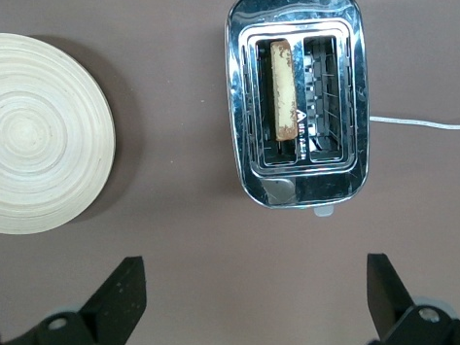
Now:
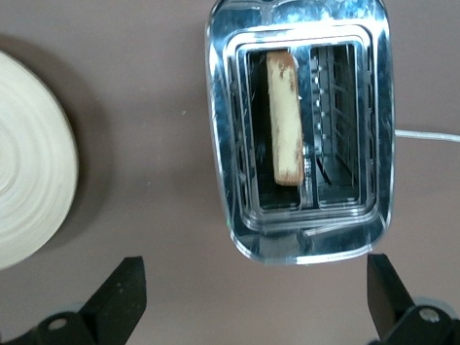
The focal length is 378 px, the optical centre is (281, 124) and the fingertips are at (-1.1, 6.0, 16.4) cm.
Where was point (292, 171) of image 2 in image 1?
[289, 126]
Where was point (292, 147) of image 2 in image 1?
[288, 108]
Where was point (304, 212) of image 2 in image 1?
[300, 166]
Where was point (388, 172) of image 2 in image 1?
[364, 135]
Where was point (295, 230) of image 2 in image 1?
[292, 178]
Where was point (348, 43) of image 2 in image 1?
[332, 35]
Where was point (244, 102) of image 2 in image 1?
[254, 80]
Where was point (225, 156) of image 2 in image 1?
[238, 120]
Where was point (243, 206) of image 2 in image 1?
[252, 160]
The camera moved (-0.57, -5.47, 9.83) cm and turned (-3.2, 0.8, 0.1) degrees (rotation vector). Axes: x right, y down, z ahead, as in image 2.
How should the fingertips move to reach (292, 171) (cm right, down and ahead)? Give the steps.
Match in image 1: (289, 126)
Lens distortion: small
Without the rotation = (289, 126) rotated by (3.2, -0.8, -0.1) degrees = (284, 105)
Disparity in y = 105 - 171 = -66 px
Pixels from centre = 105 - 124 = -19 px
Depth = (focal length · move down - pixels from centre · move ahead) / disparity = (378 · (-5.47) - (-19) · 9.83) / (-66) = (-2067.66 - (-186.77)) / (-66) = -1880.89 / (-66) = 28.5 cm
Right of the camera = (x - centre x) · depth / focal length = (292 - 281) · 28.5 / 378 = 0.8 cm
Down from the camera = (y - centre y) · depth / focal length = (171 - 124) · 28.5 / 378 = 3.5 cm
Offset = (right, down, depth) - fingertips = (0.8, 3.5, 28.5) - (-1.1, 6.0, 16.4) = (1.9, -2.5, 12.1) cm
Between the fingers? no
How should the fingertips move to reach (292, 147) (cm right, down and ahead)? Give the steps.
Match in image 1: (288, 108)
Lens distortion: small
Without the rotation = (288, 108) rotated by (3.2, -0.8, -0.1) degrees = (283, 87)
Disparity in y = 87 - 147 = -60 px
Pixels from centre = 87 - 124 = -37 px
Depth = (focal length · move down - pixels from centre · move ahead) / disparity = (378 · (-5.47) - (-37) · 9.83) / (-60) = (-2067.66 - (-363.71)) / (-60) = -1703.95 / (-60) = 28.4 cm
Right of the camera = (x - centre x) · depth / focal length = (292 - 281) · 28.4 / 378 = 0.8 cm
Down from the camera = (y - centre y) · depth / focal length = (147 - 124) · 28.4 / 378 = 1.7 cm
Offset = (right, down, depth) - fingertips = (0.8, 1.7, 28.4) - (-1.1, 6.0, 16.4) = (1.9, -4.3, 12.0) cm
Between the fingers? no
